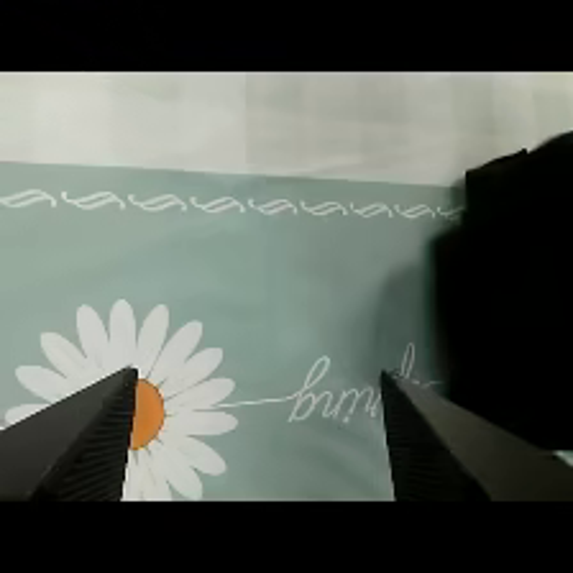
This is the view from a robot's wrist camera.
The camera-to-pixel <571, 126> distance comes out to 48.0 cm.
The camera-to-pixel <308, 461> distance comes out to 36.3 cm.
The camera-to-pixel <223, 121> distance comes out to 35.7 cm.
